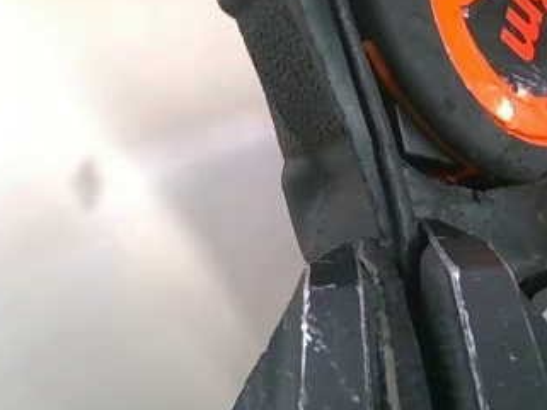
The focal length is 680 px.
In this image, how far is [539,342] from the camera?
0.07 meters

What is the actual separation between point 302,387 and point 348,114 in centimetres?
4.5

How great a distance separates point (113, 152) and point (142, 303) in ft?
0.18

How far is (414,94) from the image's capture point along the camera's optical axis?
0.318 ft

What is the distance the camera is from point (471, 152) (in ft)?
0.33

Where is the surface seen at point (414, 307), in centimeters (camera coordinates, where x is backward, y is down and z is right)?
(-8.4, 1.3, 1.8)

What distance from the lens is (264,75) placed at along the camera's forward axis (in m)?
0.11

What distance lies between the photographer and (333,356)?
0.06 m

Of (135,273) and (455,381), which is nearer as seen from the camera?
(455,381)

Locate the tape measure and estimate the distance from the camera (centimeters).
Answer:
(515, 0), 10.9 centimeters

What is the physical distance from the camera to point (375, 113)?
0.10 meters

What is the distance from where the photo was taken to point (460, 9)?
10.2 cm

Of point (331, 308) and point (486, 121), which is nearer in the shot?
point (331, 308)

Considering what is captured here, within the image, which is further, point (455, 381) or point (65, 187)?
point (65, 187)

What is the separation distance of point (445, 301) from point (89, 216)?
13.3 cm

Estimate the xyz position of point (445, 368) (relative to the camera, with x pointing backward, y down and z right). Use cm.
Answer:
(-6.7, 1.7, 1.8)

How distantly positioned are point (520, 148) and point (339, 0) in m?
0.04

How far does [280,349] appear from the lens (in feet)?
0.22
